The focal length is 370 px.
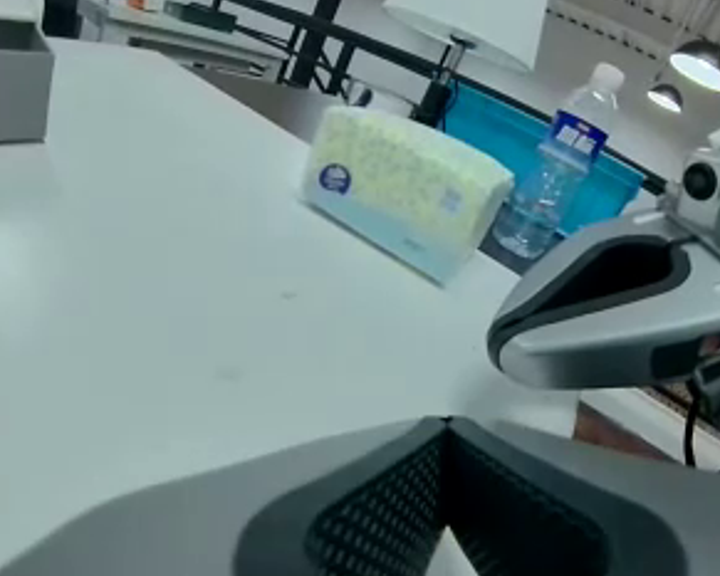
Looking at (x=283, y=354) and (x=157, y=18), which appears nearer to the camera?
(x=283, y=354)

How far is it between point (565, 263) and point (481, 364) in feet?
0.262

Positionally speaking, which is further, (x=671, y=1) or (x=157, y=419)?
(x=671, y=1)

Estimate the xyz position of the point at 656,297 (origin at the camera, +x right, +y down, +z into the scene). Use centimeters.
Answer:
(10.4, 0.7, 10.7)

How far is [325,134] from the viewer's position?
25.8 cm

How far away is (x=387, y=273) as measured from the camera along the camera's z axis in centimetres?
25.0

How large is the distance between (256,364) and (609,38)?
17.392ft

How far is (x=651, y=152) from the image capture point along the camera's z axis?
338.1 cm

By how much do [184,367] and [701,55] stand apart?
3.097 metres

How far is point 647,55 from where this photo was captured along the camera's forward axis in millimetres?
3072

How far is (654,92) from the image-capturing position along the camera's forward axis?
3133 millimetres

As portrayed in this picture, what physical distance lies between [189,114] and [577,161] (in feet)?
1.557

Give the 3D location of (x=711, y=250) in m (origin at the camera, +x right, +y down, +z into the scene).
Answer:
(0.141, -0.011, 0.110)

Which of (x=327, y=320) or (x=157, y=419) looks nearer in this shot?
(x=157, y=419)

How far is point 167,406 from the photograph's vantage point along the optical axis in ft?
0.414

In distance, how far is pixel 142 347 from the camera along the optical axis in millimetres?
141

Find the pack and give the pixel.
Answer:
(411, 191)

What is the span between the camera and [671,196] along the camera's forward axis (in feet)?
0.451
